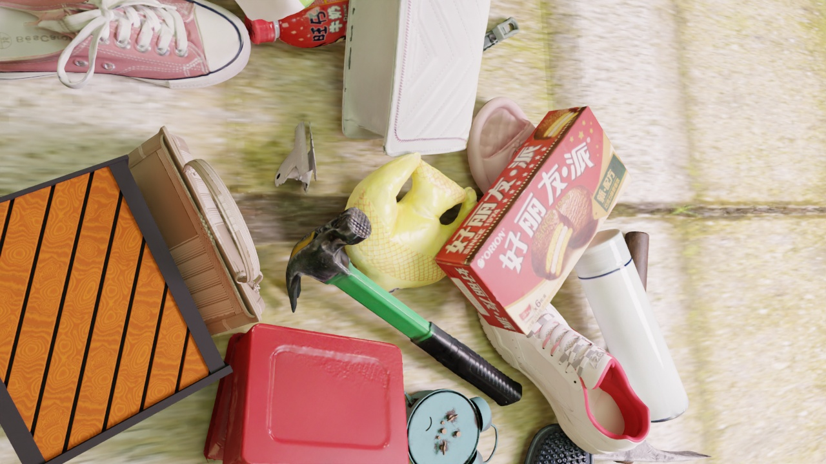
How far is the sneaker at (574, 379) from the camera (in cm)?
65.7
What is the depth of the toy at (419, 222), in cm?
61.3
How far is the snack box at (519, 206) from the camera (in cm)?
63.9
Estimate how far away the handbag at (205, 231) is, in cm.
47.1
